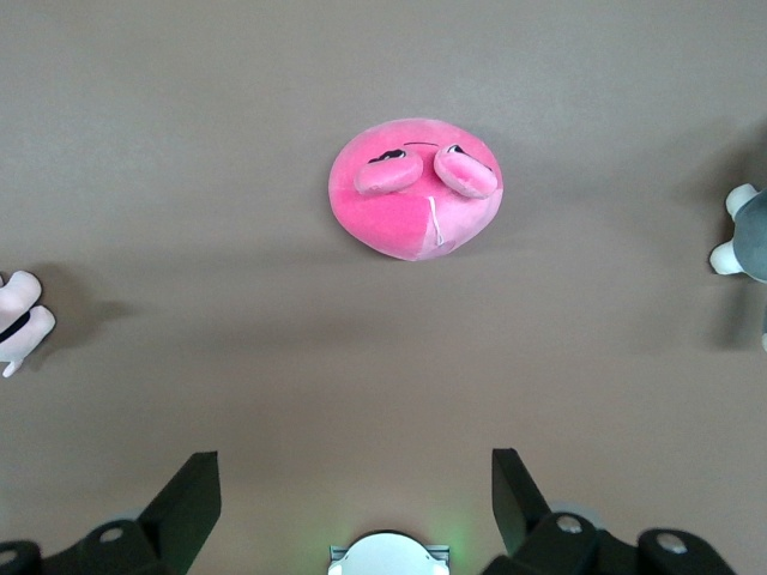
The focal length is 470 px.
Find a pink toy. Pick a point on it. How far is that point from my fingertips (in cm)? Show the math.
Where the fingertips would meet: pixel (355, 458), depth ≈ 16.4 cm
Pink toy: pixel (416, 185), depth ≈ 43.2 cm
Ahead = object depth - fingertip depth = 43.2 - 16.4 = 26.8 cm
Right of the fingertips ≈ 3.9 cm
Down from the fingertips ≈ -15.7 cm
Straight-line distance = √(ahead² + right² + down²) = √(26.8² + 3.9² + (-15.7)²) = 31.3 cm
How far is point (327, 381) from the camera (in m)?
0.652
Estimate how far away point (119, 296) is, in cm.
63.4
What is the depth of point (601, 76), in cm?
53.8
